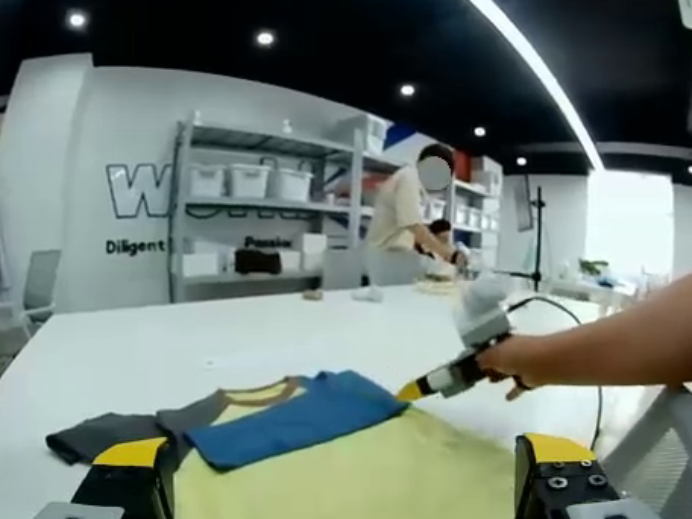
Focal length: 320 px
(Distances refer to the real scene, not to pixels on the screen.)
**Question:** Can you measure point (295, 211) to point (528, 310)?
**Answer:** Approx. 2.46 meters.

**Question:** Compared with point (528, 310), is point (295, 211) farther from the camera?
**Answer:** Yes.

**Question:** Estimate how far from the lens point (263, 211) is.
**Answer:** Approx. 2.98 meters.

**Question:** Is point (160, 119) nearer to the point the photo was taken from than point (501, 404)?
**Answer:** No.

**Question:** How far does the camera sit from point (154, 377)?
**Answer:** Approx. 0.48 meters.

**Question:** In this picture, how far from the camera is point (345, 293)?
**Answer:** Approx. 1.43 meters.

